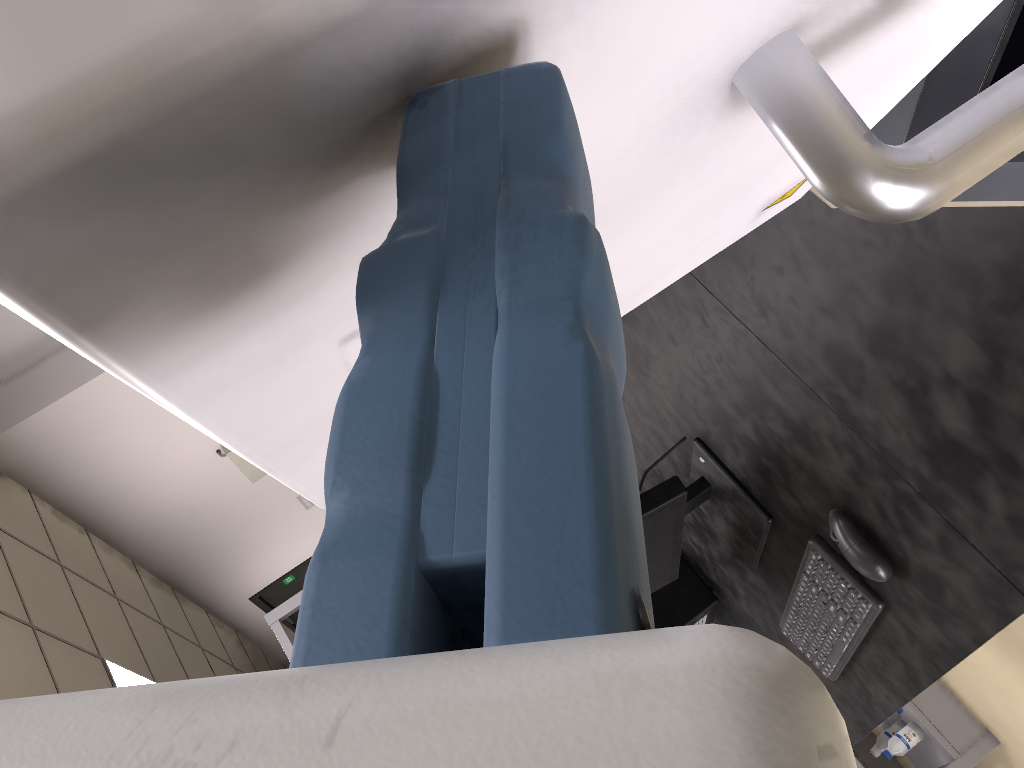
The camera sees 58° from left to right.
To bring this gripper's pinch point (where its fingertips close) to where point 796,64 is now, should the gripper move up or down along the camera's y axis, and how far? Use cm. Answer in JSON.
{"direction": "up", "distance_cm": 3.8}

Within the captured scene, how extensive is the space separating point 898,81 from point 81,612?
5104 millimetres

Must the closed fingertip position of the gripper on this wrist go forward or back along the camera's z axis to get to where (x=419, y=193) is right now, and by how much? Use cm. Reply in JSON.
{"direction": "back", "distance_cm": 2.2}

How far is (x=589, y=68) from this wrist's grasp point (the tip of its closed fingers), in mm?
36

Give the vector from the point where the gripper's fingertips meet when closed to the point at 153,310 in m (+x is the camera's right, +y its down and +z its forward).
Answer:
(-0.051, 0.024, 0.005)

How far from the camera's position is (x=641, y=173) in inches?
9.87

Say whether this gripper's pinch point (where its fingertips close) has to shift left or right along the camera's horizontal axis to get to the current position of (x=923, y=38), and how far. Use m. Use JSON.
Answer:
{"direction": "right", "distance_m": 0.151}

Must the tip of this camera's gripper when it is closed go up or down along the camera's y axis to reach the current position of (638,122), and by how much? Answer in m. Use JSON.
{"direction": "up", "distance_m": 0.023}

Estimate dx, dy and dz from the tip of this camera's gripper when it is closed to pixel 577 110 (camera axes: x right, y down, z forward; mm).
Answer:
(15, -17, 42)

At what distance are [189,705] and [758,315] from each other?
3.759 ft

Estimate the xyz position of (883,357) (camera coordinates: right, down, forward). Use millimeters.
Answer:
(389, -28, 968)

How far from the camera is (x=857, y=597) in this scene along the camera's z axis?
1.34m

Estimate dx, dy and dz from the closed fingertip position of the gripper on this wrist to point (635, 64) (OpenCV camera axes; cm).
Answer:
(2.5, -2.4, 3.9)

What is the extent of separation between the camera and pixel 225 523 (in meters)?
6.49

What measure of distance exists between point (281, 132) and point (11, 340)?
17.258 feet

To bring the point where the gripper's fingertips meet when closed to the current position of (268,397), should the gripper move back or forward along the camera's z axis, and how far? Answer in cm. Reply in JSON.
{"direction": "forward", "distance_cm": 8.7}

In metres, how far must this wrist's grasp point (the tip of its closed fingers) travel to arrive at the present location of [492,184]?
0.03

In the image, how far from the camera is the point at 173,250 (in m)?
0.12

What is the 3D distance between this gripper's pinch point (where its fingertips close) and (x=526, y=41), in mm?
16

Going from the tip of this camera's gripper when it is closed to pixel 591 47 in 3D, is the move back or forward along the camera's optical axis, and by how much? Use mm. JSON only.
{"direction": "forward", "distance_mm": 19}
